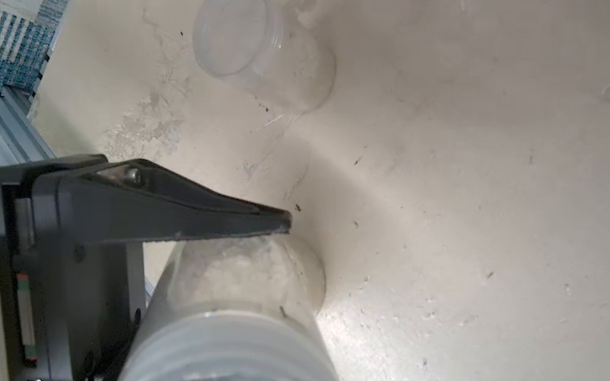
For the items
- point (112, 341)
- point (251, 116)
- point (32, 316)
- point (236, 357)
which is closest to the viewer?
point (236, 357)

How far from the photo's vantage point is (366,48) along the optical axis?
0.38m

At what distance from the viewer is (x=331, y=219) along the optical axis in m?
0.39

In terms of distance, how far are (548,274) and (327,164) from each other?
0.17 meters

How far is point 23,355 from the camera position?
138mm

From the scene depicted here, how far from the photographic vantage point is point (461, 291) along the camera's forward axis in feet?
1.13

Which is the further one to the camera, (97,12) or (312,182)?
(97,12)

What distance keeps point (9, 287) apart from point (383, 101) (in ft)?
1.00

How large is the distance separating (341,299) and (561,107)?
8.00 inches

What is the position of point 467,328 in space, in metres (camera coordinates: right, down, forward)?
(0.113, 0.094, 0.341)

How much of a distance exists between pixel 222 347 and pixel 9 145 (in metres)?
0.69

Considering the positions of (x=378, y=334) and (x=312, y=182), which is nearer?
(x=378, y=334)

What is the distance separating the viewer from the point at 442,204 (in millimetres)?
351

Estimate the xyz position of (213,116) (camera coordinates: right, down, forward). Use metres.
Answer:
(-0.099, -0.073, 0.442)

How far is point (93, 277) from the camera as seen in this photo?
0.496 feet

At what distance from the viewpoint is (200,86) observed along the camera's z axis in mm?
451

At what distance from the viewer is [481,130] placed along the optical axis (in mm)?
342
